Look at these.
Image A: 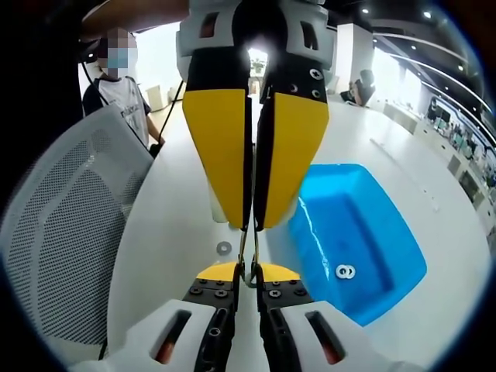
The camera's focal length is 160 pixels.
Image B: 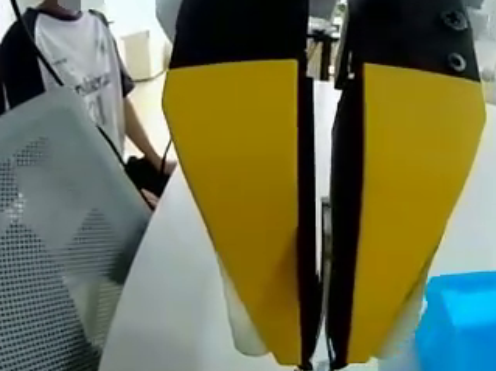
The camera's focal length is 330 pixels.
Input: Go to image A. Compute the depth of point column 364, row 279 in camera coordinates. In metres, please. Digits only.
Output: 0.123
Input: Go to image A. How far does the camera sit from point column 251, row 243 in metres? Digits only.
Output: 0.166
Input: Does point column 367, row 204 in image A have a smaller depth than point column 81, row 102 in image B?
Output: Yes
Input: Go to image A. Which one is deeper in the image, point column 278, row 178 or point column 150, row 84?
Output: point column 150, row 84
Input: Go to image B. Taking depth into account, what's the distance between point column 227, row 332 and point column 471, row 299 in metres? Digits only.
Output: 0.164
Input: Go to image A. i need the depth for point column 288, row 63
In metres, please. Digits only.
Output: 0.047
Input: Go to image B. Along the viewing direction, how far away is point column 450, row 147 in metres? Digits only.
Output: 0.041
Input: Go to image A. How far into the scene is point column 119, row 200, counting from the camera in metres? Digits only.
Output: 0.204
